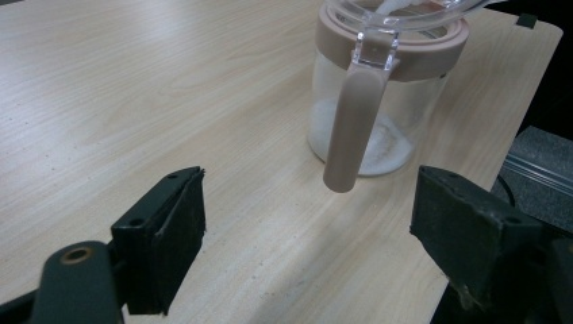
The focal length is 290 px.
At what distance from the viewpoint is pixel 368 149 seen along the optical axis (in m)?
0.183

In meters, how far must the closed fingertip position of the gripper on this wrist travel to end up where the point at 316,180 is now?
0.087

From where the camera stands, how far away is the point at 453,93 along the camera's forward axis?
0.277 meters

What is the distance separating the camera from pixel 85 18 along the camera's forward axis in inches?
14.29

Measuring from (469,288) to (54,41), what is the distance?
1.384ft

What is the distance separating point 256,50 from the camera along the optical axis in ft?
1.058

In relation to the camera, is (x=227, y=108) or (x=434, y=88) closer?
(x=434, y=88)

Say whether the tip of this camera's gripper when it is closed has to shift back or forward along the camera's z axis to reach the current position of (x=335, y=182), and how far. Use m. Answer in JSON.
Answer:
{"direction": "forward", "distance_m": 0.046}

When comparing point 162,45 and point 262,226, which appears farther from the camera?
point 162,45

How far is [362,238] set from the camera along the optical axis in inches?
6.72

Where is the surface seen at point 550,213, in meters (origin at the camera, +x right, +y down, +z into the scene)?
(0.813, 0.159, 0.897)

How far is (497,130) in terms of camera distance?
0.241 metres

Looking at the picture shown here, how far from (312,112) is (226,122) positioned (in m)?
0.076

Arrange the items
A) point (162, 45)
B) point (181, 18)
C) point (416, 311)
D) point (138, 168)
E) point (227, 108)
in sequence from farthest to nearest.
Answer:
point (181, 18), point (162, 45), point (227, 108), point (138, 168), point (416, 311)

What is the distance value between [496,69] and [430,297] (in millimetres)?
277

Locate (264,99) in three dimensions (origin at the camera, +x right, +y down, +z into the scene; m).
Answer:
(-0.020, -0.056, 0.261)

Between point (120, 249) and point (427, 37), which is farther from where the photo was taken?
point (427, 37)

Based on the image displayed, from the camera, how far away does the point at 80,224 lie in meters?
0.169

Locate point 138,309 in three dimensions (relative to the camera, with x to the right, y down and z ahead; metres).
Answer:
(-0.035, 0.035, 0.069)

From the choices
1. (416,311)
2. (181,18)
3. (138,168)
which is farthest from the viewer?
(181,18)

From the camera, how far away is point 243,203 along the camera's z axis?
0.607 feet

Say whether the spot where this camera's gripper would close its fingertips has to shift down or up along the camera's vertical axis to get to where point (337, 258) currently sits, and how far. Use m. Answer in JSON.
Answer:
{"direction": "down", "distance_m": 0.046}

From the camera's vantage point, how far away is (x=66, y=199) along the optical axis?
0.180m

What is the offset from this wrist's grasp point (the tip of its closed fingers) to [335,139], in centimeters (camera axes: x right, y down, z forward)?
(1.4, -1.9, 3.0)

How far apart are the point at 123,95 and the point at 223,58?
0.106 m

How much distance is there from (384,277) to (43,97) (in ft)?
0.982

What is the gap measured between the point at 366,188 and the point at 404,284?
0.210 feet
